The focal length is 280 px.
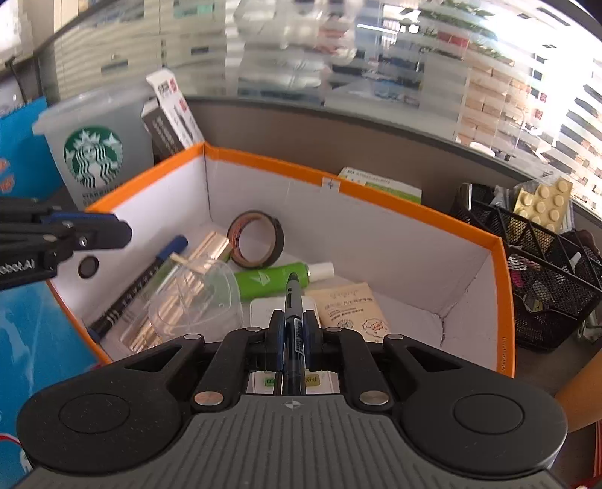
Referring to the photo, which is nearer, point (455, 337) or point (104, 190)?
point (455, 337)

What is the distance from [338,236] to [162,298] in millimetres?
158

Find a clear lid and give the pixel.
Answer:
(195, 296)

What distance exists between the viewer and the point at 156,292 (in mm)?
202

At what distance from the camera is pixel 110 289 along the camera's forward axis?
22.7 cm

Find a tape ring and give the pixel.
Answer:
(256, 240)

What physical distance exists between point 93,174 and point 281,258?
0.753 ft

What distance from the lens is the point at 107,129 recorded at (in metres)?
0.224

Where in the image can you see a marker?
[147, 271]

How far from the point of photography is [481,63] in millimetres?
181

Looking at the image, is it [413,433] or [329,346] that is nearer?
[413,433]

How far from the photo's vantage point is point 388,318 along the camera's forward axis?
24.0 centimetres

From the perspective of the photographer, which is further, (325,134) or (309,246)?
(325,134)

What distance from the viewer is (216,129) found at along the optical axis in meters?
0.358

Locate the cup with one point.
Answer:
[93, 150]

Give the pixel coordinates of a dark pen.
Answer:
[292,300]

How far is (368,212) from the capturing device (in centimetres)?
21.9

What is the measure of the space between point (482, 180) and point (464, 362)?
260mm

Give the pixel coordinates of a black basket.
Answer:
[542,264]

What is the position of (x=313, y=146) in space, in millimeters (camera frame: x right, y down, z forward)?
(28, -123, 318)

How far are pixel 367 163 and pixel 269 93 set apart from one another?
0.479ft

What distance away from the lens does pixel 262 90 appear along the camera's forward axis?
307 mm

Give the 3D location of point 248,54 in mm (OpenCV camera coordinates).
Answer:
(-51, -239, 281)
